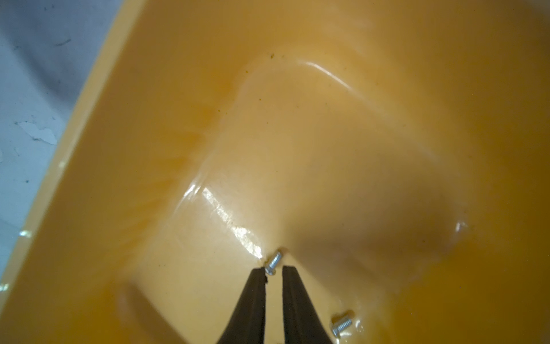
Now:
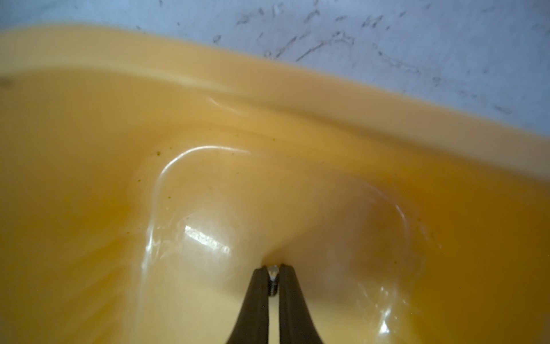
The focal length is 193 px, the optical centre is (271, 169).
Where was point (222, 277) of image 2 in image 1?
[270, 184]
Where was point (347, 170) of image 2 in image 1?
[417, 137]
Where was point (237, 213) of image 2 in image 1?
[306, 134]
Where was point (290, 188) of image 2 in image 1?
[360, 132]
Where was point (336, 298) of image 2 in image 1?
[356, 244]
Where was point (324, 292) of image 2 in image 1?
[349, 235]
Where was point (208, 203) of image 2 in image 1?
[286, 116]
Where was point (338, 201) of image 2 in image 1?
[396, 162]
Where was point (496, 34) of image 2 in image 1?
out of view
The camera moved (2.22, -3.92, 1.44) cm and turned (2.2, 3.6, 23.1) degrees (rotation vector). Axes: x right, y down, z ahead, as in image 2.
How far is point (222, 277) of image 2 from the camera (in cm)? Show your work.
Same point in image 1: (270, 184)
Lens distortion: small, but non-square pixels can throw off triangulation
Depth by eye ≈ 10.1 cm
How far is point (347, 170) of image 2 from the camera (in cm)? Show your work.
Same point in image 1: (417, 137)
Lens distortion: small
Without the rotation = (417, 137) rotated by (-2.2, -3.6, -23.1) degrees = (376, 96)
Shift in y = 96 - 170 = -74 px
Pixels from centre = 96 - 169 = -73 px
Depth = (focal length × move down - pixels from centre × move ahead) / shift = (193 × (-3.92) - (-73) × 1.44) / (-74) = (-756.56 - (-105.12)) / (-74) = -651.44 / (-74) = 8.8 cm
